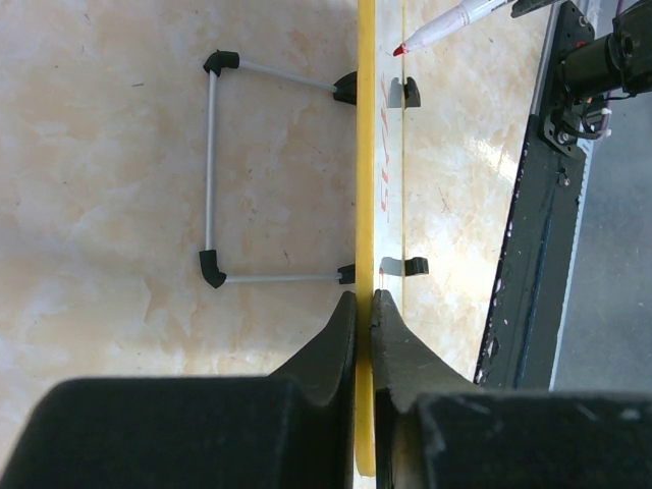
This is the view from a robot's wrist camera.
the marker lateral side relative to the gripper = right
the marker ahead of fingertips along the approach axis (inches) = 4.2
